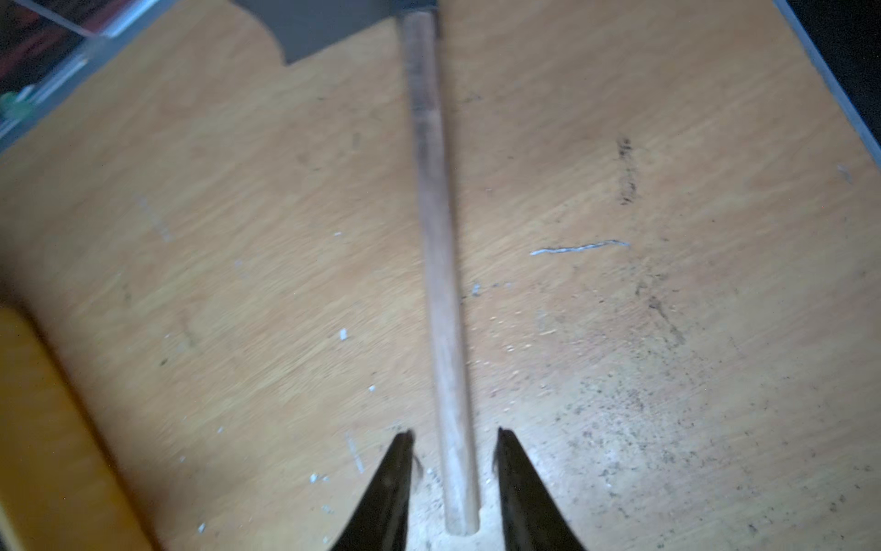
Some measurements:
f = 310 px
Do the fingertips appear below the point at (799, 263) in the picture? Yes.
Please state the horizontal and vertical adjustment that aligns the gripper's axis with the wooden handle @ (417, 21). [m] Move 0.021 meters left and 0.135 meters up.
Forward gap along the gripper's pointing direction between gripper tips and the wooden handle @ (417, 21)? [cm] Approximately 18.6 centimeters.
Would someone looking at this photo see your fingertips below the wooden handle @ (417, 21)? Yes.
